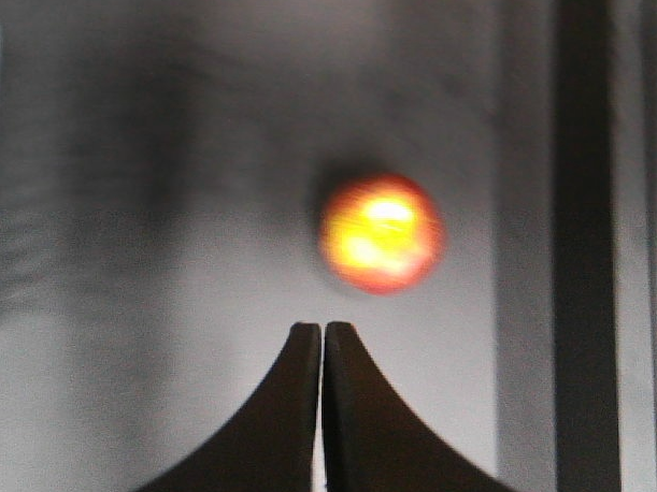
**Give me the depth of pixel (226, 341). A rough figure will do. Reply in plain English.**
Around 376 mm.

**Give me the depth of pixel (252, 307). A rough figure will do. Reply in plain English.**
Around 379 mm.

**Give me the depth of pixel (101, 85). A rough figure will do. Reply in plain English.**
Around 375 mm.

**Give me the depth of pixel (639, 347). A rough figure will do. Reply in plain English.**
Around 319 mm.

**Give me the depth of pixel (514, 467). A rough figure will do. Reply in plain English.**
Around 394 mm.

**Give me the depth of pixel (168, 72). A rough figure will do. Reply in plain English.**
Around 381 mm.

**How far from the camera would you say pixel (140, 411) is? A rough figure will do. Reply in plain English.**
About 367 mm.

